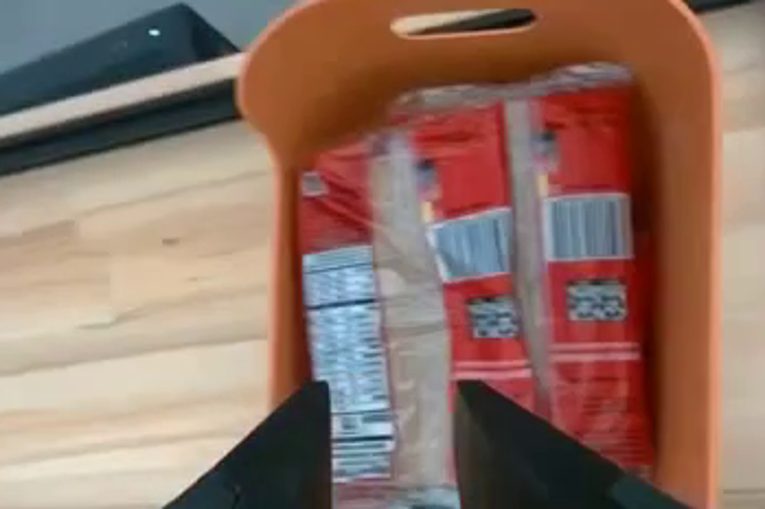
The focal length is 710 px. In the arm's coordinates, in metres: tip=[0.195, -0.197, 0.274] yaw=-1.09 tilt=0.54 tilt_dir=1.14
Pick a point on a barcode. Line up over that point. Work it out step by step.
Barcode: at (584, 218)
Spot straight below the gripper: (524, 357)
Offset right in the picture ≈ 0.025 m
Offset up in the picture ≈ 0.058 m
Picture right, in the arm's axes = (cos(yaw), sin(yaw)) = (cos(-1.09), sin(-1.09)) = (0.462, -0.887)
Picture up, in the arm's axes = (-sin(yaw), cos(yaw)) = (0.887, 0.462)
Move = offset right * picture right + offset up * picture up = 0.025 * (0.462, -0.887) + 0.058 * (0.887, 0.462) = (0.063, 0.005) m
New position = tip + move = (0.195, -0.197) + (0.063, 0.005) = (0.258, -0.192) m
Length of the move = sqrt(0.063^2 + 0.005^2) = 0.063 m
Already lined up (within 0.02 m)? 0.063 >= 0.02, so no
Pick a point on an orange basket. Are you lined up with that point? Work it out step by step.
Orange basket: at (334, 64)
Spot straight below the gripper: (524, 357)
Offset right in the picture ≈ -0.082 m
Offset up in the picture ≈ 0.133 m
Picture right, in the arm's axes = (cos(yaw), sin(yaw)) = (cos(-1.09), sin(-1.09)) = (0.462, -0.887)
Picture up, in the arm's axes = (-sin(yaw), cos(yaw)) = (0.887, 0.462)
Move = offset right * picture right + offset up * picture up = -0.082 * (0.462, -0.887) + 0.133 * (0.887, 0.462) = (0.080, 0.134) m
New position = tip + move = (0.195, -0.197) + (0.080, 0.134) = (0.275, -0.063) m
Length of the move = sqrt(0.080^2 + 0.134^2) = 0.156 m
Lined up (within 0.02 m)? 0.156 >= 0.02, so no
